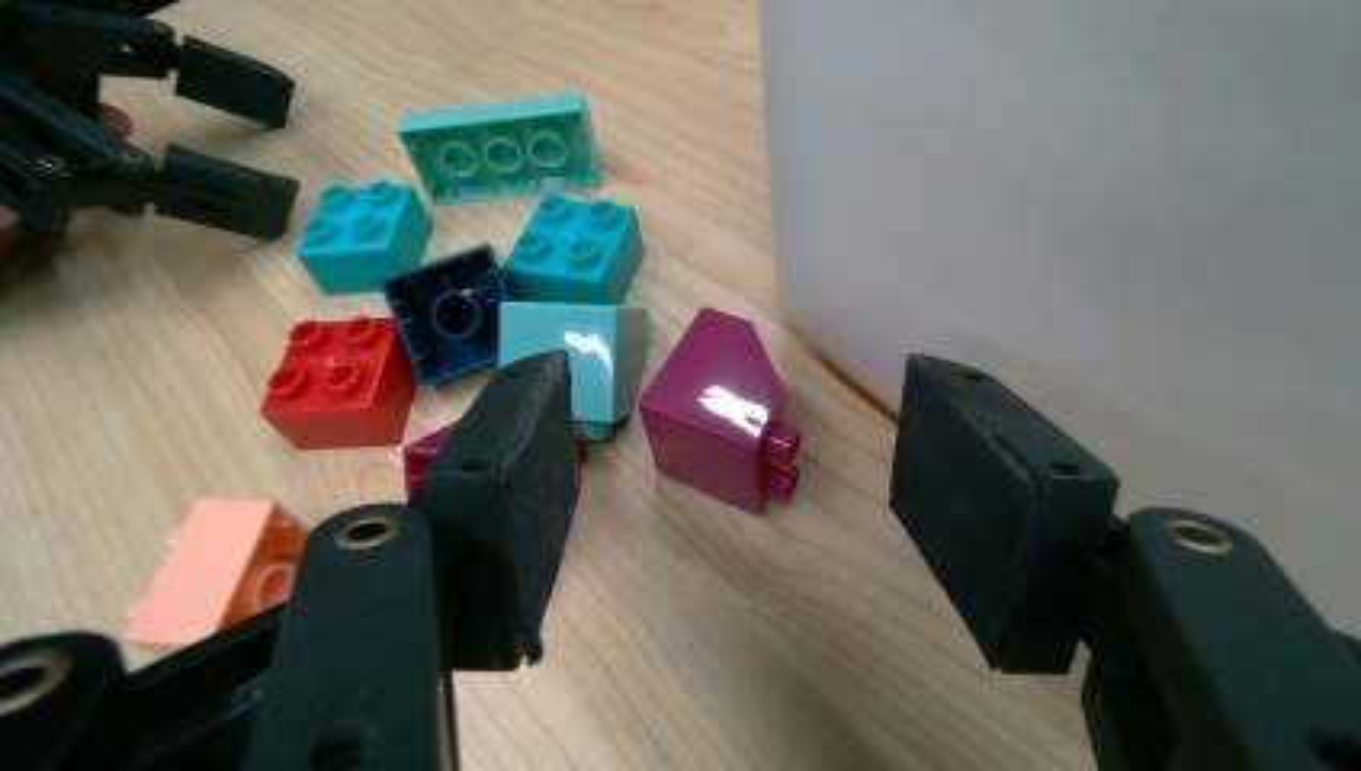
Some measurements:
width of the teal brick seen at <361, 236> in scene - 4 centimetres
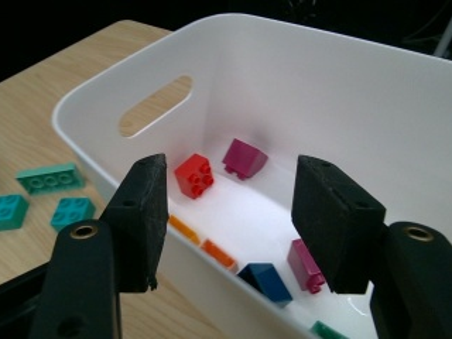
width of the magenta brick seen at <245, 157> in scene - 4 centimetres
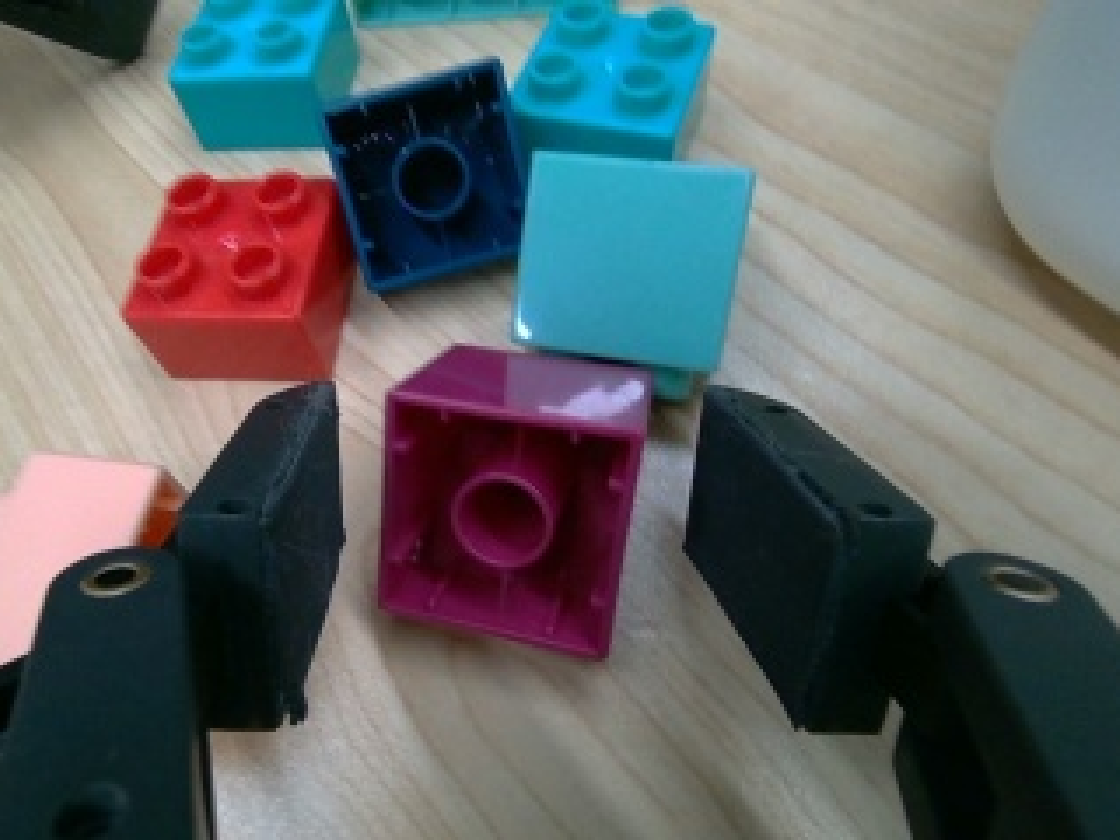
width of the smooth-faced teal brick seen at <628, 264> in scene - 3 centimetres
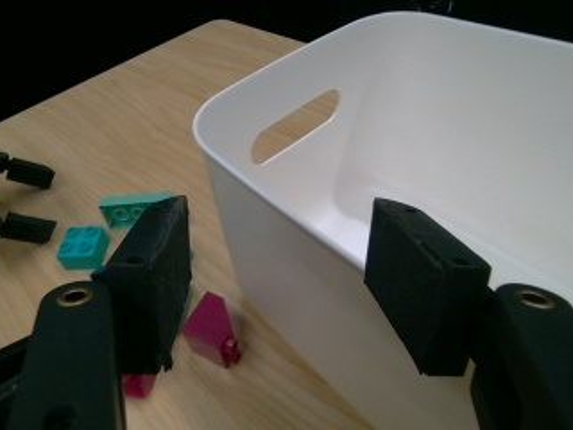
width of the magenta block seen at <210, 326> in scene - 3 centimetres
